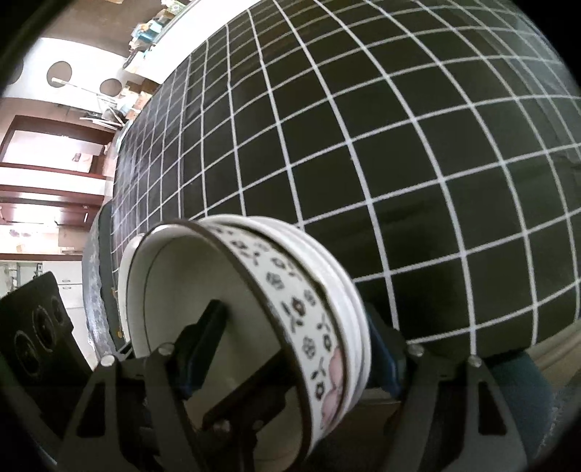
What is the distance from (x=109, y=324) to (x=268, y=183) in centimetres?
77.4

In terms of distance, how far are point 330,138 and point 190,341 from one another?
0.17 meters

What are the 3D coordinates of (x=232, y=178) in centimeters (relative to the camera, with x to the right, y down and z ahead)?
(-6.2, -7.0, 21.9)

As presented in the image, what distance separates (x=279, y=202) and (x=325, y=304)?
13.0 centimetres

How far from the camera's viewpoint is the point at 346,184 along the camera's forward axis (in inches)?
6.26

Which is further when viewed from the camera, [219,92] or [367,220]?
[219,92]

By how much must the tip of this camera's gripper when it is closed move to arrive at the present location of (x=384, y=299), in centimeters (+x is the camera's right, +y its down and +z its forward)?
(6.4, 0.1, 1.3)

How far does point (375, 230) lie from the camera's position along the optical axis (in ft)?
0.48

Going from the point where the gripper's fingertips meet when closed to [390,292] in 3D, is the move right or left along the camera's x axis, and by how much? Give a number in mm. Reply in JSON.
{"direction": "right", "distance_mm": 68}

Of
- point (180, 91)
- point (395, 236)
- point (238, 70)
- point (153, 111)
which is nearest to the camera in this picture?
point (395, 236)

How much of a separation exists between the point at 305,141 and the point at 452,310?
0.18 metres

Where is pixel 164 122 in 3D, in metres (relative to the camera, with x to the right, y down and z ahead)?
(-0.246, -0.238, 0.328)

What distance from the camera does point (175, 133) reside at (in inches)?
11.66

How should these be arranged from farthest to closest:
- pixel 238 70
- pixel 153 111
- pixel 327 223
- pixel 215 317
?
pixel 153 111, pixel 238 70, pixel 327 223, pixel 215 317

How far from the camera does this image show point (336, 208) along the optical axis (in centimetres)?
16.3

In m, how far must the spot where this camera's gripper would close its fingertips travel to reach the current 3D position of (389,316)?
0.07

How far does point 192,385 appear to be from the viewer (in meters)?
0.07

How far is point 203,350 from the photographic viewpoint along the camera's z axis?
0.09 metres

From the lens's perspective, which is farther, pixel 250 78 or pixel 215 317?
pixel 250 78

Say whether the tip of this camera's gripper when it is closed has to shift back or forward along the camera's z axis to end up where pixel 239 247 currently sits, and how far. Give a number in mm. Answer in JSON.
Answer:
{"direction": "back", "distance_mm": 58}

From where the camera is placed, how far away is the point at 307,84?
0.578ft

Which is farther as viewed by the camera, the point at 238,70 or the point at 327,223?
the point at 238,70

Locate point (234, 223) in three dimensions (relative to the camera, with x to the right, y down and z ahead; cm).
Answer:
(-2.4, -1.0, 9.2)

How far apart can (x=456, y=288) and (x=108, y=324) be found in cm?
89.0

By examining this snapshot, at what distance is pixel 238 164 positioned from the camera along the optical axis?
215mm

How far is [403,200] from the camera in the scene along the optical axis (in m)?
0.14

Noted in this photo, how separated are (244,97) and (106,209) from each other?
2.551ft
